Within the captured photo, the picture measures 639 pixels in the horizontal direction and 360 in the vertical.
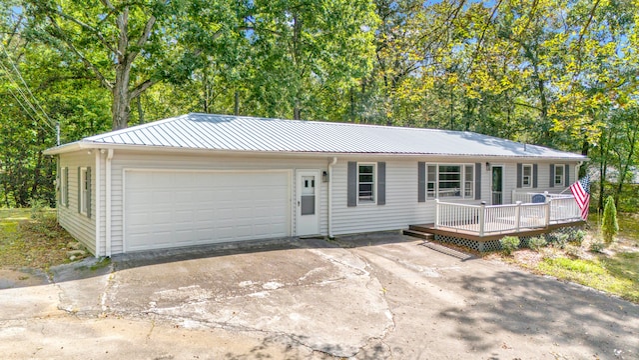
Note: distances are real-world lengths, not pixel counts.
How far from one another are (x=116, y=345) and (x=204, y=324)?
1051mm

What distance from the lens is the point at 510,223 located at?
10.7 m

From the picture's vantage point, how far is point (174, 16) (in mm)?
14094

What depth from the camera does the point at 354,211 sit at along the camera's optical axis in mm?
10906

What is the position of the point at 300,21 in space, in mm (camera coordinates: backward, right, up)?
(-17906, -967, 7857)

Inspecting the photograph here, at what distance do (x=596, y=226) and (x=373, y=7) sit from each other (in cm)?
1440

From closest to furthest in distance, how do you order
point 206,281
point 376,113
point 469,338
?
1. point 469,338
2. point 206,281
3. point 376,113

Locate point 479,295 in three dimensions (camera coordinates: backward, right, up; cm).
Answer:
(-672, 299, -215)

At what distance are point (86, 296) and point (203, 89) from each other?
64.0 feet

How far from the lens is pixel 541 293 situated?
279 inches

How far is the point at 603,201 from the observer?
20750 millimetres

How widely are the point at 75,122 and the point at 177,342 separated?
18539mm

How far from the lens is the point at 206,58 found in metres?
16.3

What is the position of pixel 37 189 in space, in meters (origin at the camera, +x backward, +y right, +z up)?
(-19.98, -15.63, -0.53)

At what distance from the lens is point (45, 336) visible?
4.29m

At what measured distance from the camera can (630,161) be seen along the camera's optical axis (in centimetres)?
1994

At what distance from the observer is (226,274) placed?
682 cm

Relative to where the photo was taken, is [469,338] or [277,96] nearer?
[469,338]

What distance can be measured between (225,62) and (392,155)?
8729 millimetres

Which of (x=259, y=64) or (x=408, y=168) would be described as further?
(x=259, y=64)

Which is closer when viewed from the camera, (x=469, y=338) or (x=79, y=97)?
(x=469, y=338)

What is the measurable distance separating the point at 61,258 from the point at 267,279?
4.74m

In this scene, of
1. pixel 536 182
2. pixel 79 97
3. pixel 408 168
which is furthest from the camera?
pixel 79 97
